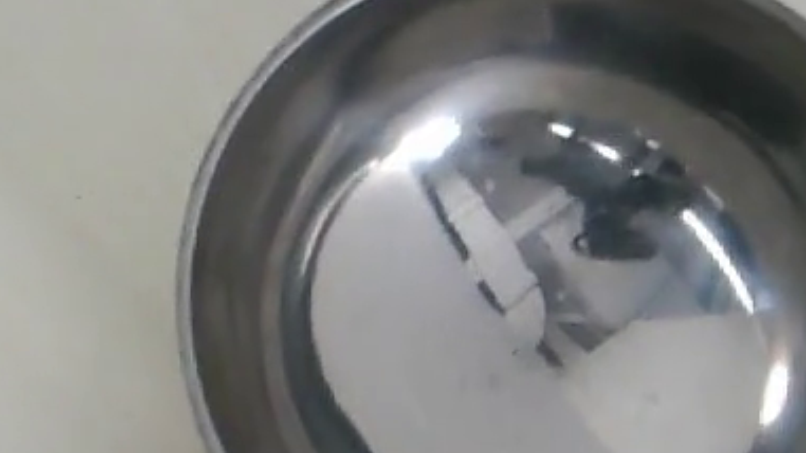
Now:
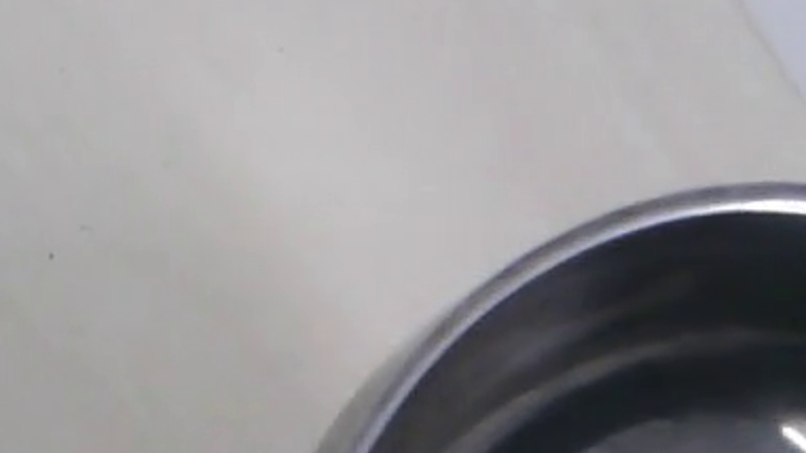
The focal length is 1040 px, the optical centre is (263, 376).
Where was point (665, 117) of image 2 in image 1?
out of view
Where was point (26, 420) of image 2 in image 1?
out of view
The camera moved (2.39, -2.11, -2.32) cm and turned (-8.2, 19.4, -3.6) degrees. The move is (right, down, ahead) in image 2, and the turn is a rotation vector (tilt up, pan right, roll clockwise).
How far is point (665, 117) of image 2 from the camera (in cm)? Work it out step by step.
In image 1: out of view, so can't triangulate
Estimated depth ≈ 33.8 cm
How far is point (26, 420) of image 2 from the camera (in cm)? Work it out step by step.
In image 1: out of view, so can't triangulate
Estimated depth ≈ 26.0 cm
